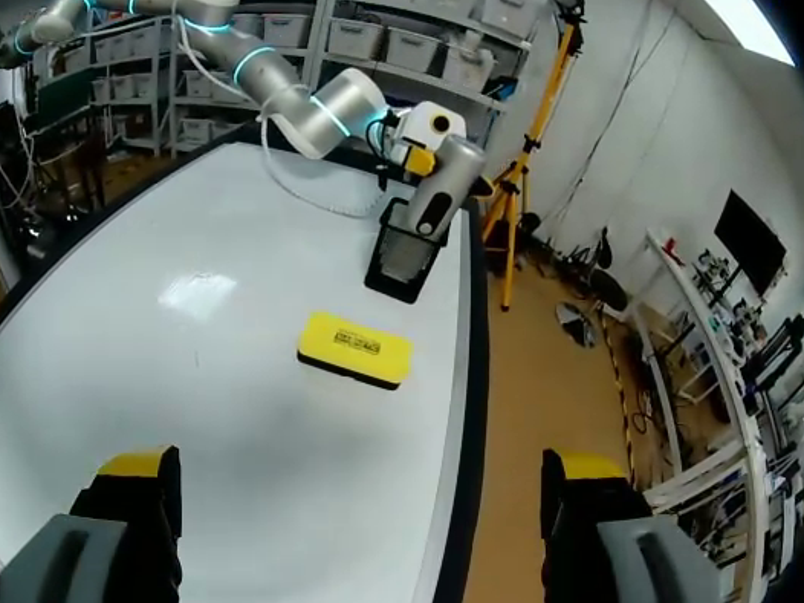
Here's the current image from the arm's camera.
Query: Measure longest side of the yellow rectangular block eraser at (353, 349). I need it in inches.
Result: 4.3 inches
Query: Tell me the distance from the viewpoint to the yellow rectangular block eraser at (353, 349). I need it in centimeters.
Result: 31.0 centimeters
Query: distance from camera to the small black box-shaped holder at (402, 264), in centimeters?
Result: 37.5 centimeters
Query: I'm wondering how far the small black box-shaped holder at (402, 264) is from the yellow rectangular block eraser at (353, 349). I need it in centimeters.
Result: 12.6 centimeters
